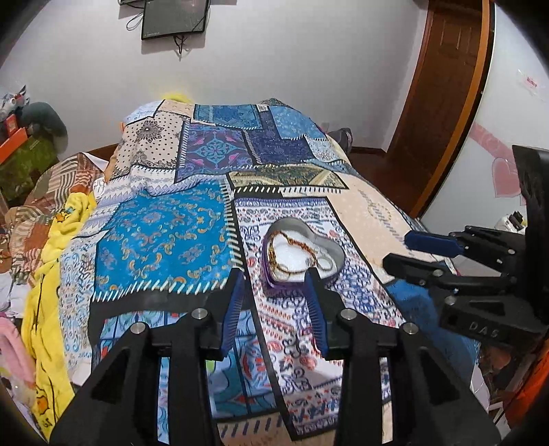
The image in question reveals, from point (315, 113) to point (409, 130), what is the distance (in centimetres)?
97.4

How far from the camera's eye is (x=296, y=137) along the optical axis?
2.273ft

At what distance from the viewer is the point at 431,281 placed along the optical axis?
0.100 m

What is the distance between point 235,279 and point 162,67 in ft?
4.769

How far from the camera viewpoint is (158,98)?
1056 millimetres

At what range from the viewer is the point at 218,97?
1.220 meters

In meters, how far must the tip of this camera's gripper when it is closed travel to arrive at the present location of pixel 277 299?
0.105

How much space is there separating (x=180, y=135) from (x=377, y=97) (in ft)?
6.011

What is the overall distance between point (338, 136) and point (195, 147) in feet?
4.331

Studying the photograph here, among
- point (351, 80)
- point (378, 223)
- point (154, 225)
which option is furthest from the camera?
point (351, 80)

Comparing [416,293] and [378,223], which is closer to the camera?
[416,293]

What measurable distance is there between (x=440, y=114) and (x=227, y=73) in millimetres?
1726

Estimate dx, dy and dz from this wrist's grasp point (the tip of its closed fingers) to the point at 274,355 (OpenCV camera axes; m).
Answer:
(0.000, 0.100, 0.049)

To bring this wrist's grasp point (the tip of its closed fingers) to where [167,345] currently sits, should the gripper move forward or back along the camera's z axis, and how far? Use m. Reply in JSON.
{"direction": "back", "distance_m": 0.072}

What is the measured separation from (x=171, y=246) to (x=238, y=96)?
1358mm

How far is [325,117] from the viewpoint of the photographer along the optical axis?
1.595m

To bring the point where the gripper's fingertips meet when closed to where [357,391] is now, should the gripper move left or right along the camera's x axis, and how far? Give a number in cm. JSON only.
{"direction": "right", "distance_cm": 2.2}

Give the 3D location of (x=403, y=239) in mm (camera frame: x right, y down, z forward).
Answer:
(231, 33, 329)

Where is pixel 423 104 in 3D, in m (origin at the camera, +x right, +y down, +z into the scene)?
(1.361, -1.072, 1.353)

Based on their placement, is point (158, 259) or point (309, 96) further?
point (309, 96)

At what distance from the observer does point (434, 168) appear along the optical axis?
1386mm

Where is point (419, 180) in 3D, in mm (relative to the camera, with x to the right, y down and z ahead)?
(1315, -372, 1580)

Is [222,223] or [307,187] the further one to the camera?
[307,187]

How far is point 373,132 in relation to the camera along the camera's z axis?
1.866 meters

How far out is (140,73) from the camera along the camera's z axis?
2.873 ft

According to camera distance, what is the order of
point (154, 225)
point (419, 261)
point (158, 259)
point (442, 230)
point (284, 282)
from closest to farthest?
point (419, 261) < point (284, 282) < point (158, 259) < point (154, 225) < point (442, 230)

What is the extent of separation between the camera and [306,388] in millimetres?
149
